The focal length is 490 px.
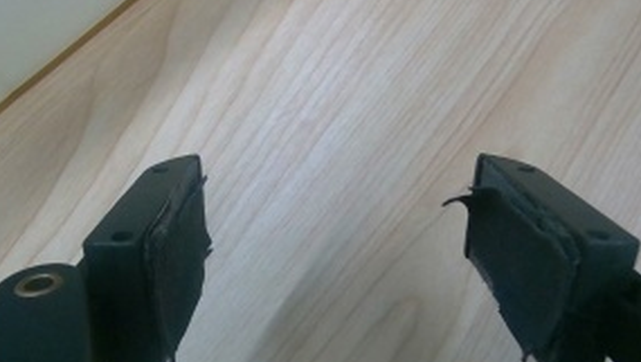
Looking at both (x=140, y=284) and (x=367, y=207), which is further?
(x=367, y=207)

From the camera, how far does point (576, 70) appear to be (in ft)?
0.487

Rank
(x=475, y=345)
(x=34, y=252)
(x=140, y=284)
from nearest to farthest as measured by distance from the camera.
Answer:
1. (x=140, y=284)
2. (x=475, y=345)
3. (x=34, y=252)

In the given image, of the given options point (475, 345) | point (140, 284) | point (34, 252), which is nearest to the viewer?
point (140, 284)

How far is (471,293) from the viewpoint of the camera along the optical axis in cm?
12.3

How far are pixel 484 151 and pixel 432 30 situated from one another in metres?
0.047

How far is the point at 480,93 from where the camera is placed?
5.85 inches

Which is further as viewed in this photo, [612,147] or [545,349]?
[612,147]

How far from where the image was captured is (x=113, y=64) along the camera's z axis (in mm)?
170

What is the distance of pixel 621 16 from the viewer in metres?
0.155

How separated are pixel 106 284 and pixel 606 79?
0.475 feet

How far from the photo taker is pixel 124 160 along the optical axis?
5.97 inches

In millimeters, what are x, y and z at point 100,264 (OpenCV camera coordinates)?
(-34, 13, 72)

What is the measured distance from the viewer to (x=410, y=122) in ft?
0.481

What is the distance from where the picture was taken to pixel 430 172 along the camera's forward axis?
0.139m

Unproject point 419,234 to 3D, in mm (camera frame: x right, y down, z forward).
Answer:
(26, 14, 131)

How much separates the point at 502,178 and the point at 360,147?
0.058 meters

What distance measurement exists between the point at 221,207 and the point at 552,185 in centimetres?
8.8

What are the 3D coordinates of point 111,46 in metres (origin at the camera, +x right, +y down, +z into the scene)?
(-0.076, -0.049, 0.174)

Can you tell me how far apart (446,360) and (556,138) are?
70 mm

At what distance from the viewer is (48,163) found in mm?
154

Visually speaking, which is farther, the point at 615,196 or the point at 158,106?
the point at 158,106

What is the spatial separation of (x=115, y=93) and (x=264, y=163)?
61 millimetres
